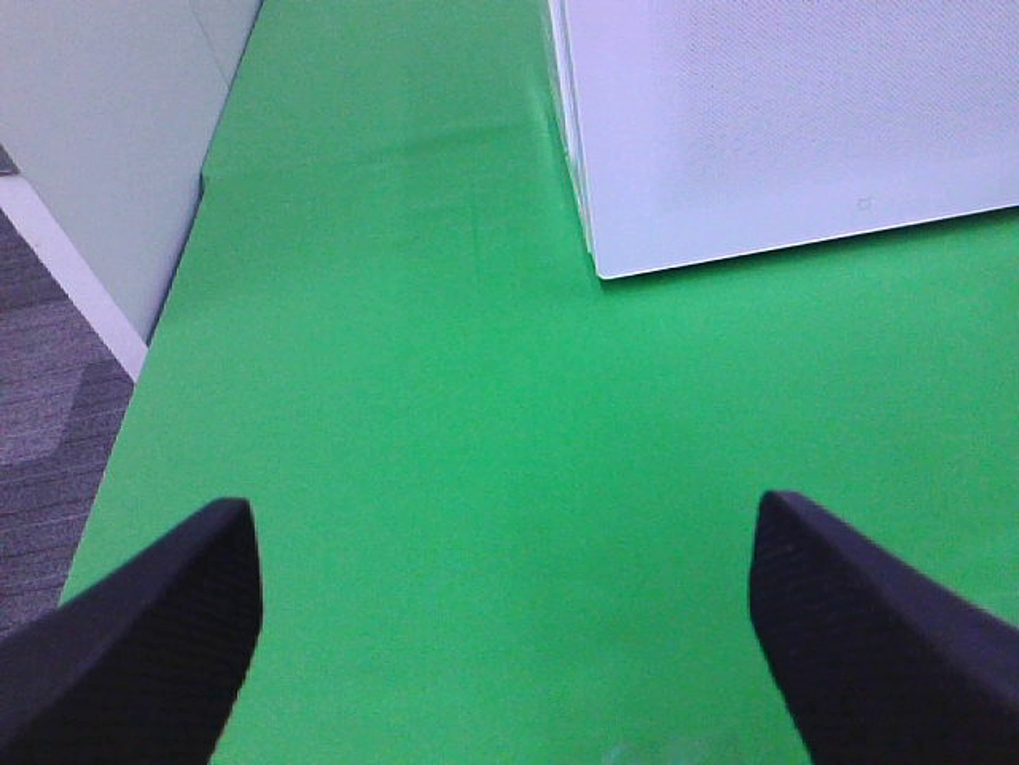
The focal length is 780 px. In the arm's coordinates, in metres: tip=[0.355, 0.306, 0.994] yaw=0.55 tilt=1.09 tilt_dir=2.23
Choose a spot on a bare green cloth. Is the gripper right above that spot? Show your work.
Bare green cloth: pixel (476, 367)
Going straight down, the gripper lands: below the image
Gap right in the image ≈ -0.076 m
Gap up in the image ≈ 0.288 m
Image right, in the arm's axes = (cos(yaw), sin(yaw)) = (cos(0.55), sin(0.55)) = (0.853, 0.523)
Image up, in the arm's axes = (-sin(yaw), cos(yaw)) = (-0.523, 0.853)
Move = gap right * image right + gap up * image up = -0.076 * (0.853, 0.523) + 0.288 * (-0.523, 0.853) = (-0.215, 0.206) m
New position = tip + move = (0.355, 0.306) + (-0.215, 0.206) = (0.140, 0.512) m
Distance to move = sqrt((-0.215)^2 + 0.206^2) = 0.298 m
Lined up (within 0.02 m)? 0.298 >= 0.02, so no
